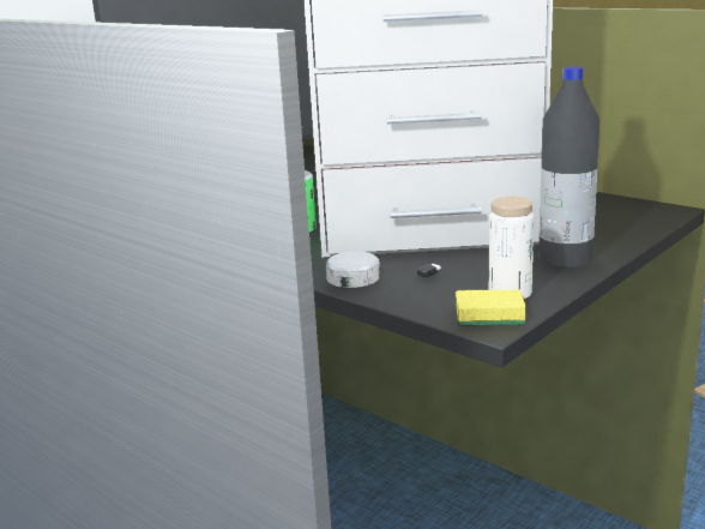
1. Camera-to-sponge at x=489, y=307 range?
1.15 m.
2. Please tell me the depth of the jar at x=511, y=245 as seen from the camera.
1.19 m.
3. How far away does the can at x=353, y=270 sit from the point where this was shot?
1.29 m.
4. From where this photo was taken, how far away is the bottle at x=568, y=175?
1.29 m.
5. How far does the camera sit from the spot at pixel x=127, y=200?
0.90 m.
